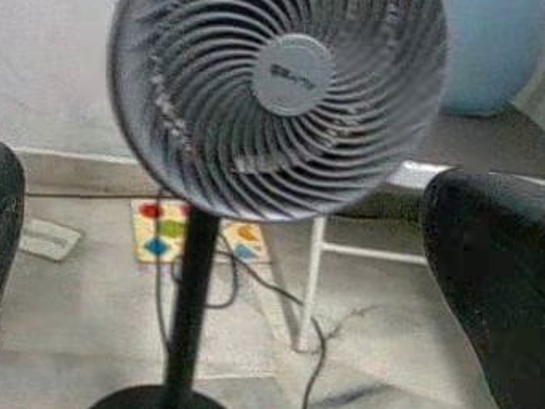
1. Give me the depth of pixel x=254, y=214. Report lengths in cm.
53.7cm.
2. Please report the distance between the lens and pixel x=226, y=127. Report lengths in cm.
50.2cm.
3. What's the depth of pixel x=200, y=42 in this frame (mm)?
467mm.
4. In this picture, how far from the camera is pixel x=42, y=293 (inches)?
43.3in.
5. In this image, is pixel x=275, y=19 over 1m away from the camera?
No.
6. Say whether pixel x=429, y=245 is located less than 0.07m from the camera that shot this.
No.
